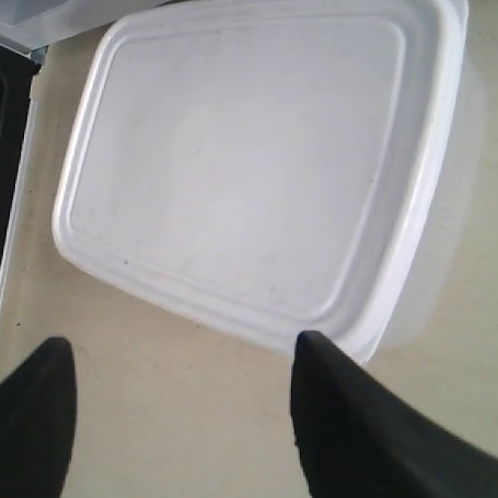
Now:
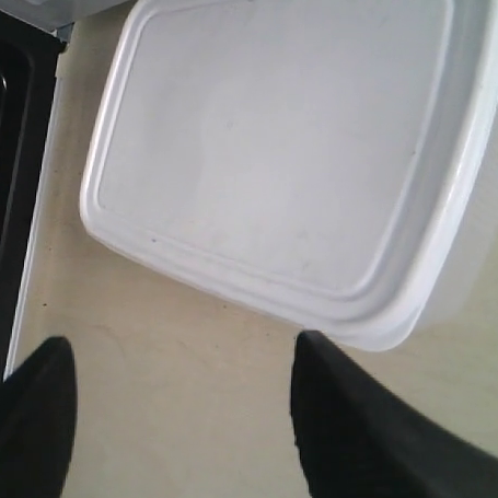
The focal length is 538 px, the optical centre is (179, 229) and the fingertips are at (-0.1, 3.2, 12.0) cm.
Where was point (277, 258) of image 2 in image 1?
[245, 281]
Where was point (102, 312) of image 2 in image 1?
[77, 333]
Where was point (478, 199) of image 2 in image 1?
[433, 227]
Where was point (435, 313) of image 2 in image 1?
[399, 334]
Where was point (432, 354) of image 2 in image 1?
[398, 373]
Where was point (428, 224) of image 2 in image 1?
[386, 250]
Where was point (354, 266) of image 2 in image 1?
[318, 289]
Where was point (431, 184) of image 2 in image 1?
[388, 211]
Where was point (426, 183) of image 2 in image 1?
[383, 210]
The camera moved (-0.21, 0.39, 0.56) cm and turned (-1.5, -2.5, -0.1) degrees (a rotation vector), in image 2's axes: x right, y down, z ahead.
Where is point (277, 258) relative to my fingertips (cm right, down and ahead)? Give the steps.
In image 1: (245, 281)
Lens distortion: small
Without the rotation = (245, 281) rotated by (1.5, 2.5, 0.1) degrees = (269, 267)
Parallax in y = 267 - 258 = 9 px, too small to triangulate
Depth by eye ≈ 20.1 cm
Right of the camera = (x - centre x) * depth / focal length = (277 - 179) * 20.1 / 538 = 3.7 cm
Down from the camera = (y - centre y) * depth / focal length = (258 - 229) * 20.1 / 538 = 1.1 cm
From the fingertips = (right, down, depth) - fingertips = (3.7, 1.1, 20.1) - (-0.1, 3.2, 12.0) = (3.8, -2.1, 8.1) cm
If I closed now, would that point be between the fingertips? no
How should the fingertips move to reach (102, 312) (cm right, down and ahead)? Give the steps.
In image 1: (77, 333)
Lens distortion: small
Without the rotation = (77, 333) rotated by (1.5, 2.5, 0.1) degrees = (101, 318)
Parallax in y = 318 - 312 = 6 px, too small to triangulate
Depth by eye ≈ 36.5 cm
Right of the camera = (x - centre x) * depth / focal length = (102 - 179) * 36.5 / 538 = -5.2 cm
Down from the camera = (y - centre y) * depth / focal length = (312 - 229) * 36.5 / 538 = 5.6 cm
From the fingertips = (right, down, depth) - fingertips = (-5.2, 5.6, 36.5) - (-0.1, 3.2, 12.0) = (-5.1, 2.4, 24.5) cm
If I closed now, would that point be between the fingertips? no
